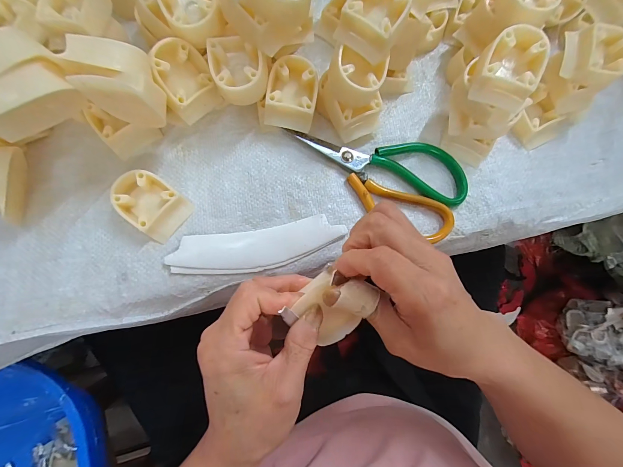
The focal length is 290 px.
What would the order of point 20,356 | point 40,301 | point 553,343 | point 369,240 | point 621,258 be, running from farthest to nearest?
point 553,343 > point 621,258 > point 20,356 > point 40,301 > point 369,240

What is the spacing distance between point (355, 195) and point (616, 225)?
2.905 ft

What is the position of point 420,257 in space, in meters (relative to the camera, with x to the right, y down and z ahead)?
(0.062, 0.014, 0.164)

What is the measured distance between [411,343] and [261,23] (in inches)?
10.20

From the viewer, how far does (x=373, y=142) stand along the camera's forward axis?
30.0 centimetres

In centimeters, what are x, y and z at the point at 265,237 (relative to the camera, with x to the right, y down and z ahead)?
(-4.2, 0.4, 26.6)

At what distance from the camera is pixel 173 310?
268mm

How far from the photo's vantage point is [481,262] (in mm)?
436

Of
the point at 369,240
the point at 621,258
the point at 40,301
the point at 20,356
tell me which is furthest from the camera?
the point at 621,258

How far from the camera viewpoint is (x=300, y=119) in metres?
0.272

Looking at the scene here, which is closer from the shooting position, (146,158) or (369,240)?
(369,240)

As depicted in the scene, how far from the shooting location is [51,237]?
25.6cm

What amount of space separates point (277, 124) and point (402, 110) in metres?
0.136

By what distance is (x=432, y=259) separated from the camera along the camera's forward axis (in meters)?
0.165

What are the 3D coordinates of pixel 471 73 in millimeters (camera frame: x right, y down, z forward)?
(143, -143, 258)

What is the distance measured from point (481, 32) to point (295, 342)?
339mm

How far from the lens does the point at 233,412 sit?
15.9cm

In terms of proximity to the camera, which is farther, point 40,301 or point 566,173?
point 566,173

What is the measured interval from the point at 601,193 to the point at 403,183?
20.8 centimetres

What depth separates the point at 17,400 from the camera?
0.442 metres

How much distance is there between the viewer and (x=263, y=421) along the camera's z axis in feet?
0.522

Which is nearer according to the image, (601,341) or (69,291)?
(69,291)

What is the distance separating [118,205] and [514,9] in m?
0.388
